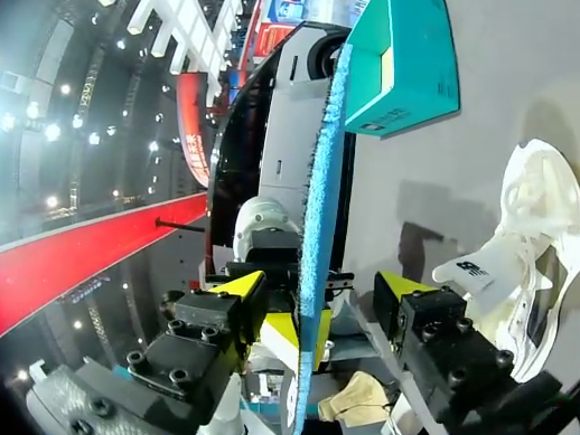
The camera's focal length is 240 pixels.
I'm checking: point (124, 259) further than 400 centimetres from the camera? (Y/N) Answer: Y
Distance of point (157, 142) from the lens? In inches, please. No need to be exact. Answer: 225
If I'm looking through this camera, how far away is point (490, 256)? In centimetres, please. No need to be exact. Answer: 13
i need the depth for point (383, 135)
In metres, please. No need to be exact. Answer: 0.63
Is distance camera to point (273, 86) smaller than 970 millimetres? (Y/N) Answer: N
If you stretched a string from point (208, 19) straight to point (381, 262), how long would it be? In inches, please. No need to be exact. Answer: 333
